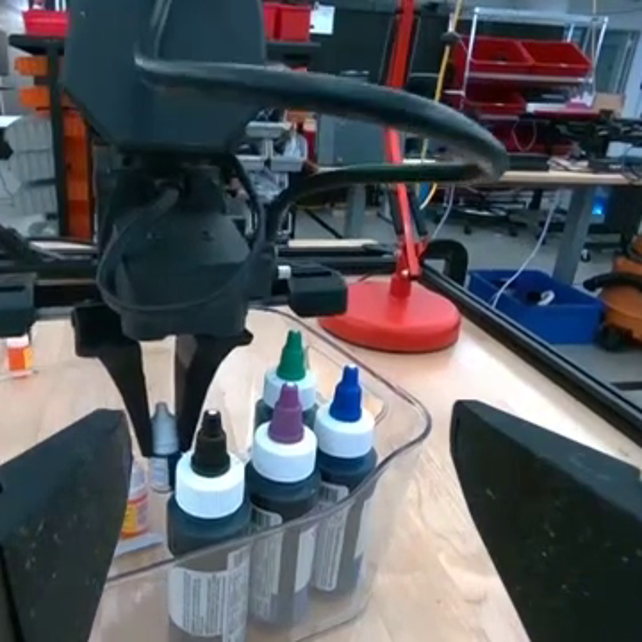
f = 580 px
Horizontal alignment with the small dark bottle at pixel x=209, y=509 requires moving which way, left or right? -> left
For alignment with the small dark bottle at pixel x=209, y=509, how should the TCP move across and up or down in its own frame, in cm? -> left 2.2 cm, then down 9.0 cm
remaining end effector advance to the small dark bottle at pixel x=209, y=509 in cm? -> 8.7 cm
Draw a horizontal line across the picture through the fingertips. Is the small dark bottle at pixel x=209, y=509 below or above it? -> below
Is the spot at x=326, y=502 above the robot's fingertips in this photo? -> no
